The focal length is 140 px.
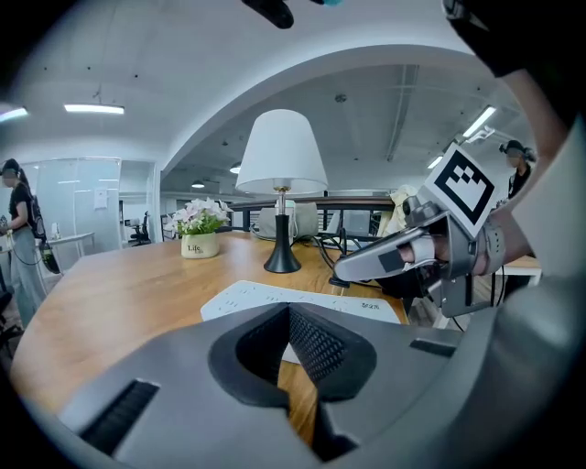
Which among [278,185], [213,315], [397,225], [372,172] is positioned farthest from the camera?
[372,172]

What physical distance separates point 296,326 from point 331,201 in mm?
772

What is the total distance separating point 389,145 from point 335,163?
2021mm

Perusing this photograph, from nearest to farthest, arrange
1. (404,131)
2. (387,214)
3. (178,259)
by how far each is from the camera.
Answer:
1. (178,259)
2. (387,214)
3. (404,131)

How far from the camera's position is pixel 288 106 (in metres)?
2.28

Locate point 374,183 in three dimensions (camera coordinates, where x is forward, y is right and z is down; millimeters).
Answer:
(4722, 3249, -2005)

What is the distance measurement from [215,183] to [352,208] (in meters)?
6.40

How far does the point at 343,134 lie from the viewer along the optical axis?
3.12 metres

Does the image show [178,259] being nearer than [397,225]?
Yes

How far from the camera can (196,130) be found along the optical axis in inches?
60.64

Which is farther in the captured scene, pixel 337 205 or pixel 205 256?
pixel 337 205

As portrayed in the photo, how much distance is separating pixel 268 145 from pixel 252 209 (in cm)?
93.5

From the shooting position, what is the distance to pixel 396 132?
2607 mm

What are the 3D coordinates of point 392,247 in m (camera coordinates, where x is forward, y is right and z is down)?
(0.117, 0.098, 0.012)

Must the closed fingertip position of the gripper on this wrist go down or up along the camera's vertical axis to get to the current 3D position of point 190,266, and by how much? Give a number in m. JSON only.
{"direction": "down", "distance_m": 0.032}

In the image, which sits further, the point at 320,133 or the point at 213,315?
the point at 320,133

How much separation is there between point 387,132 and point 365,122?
2.618 ft

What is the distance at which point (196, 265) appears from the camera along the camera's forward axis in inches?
13.30

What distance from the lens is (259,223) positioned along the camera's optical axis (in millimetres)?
799

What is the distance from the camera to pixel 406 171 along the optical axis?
154.92 inches

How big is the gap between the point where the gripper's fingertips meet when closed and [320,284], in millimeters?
165

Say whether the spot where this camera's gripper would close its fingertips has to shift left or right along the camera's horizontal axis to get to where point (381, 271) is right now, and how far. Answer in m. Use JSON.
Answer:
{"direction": "right", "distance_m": 0.085}

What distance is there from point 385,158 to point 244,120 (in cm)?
464.2

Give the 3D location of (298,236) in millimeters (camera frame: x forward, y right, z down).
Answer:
(644, 35, 8)

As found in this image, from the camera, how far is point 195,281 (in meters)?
0.25

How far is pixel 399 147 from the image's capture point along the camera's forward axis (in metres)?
3.28

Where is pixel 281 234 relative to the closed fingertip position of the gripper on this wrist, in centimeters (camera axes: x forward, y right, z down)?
(22.4, -3.2, -5.6)
